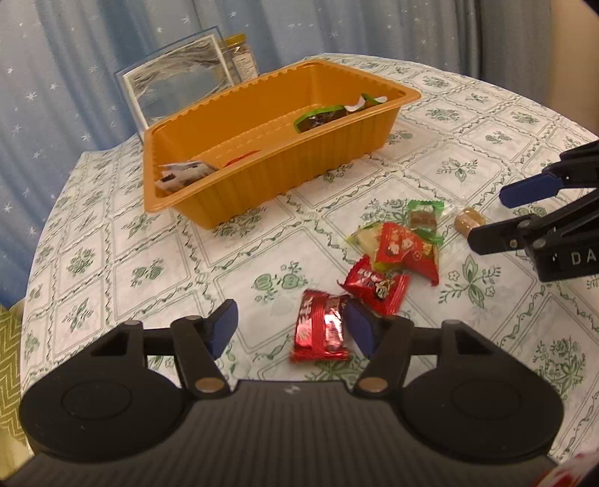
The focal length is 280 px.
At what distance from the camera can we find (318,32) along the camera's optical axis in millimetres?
668

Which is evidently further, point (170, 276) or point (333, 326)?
point (170, 276)

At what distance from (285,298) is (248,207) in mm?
104

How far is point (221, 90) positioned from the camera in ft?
1.480

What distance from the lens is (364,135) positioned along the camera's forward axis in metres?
0.247

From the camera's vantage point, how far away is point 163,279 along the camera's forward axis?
22.2 centimetres

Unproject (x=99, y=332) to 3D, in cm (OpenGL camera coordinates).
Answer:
(-17.1, -8.4, -19.5)

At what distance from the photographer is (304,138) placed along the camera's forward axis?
8.03 inches

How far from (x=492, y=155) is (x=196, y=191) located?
289mm

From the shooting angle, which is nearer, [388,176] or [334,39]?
[388,176]

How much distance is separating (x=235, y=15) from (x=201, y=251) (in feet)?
2.412

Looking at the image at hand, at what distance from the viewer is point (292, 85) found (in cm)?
35.8

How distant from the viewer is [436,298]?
0.509ft

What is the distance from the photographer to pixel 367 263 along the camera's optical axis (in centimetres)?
16.7

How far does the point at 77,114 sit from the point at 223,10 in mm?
467

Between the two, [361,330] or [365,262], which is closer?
[361,330]

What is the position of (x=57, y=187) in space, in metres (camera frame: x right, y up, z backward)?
(-0.660, 0.139, -0.571)

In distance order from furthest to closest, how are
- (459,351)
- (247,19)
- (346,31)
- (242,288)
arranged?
(346,31) > (247,19) > (242,288) > (459,351)

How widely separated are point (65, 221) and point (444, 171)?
1.788 ft

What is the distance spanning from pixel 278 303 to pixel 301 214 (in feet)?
0.276

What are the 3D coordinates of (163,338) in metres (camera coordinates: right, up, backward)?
(-0.044, -0.034, -0.083)

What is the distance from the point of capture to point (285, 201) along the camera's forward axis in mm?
254

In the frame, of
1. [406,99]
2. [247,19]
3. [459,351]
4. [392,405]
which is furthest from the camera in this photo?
[247,19]
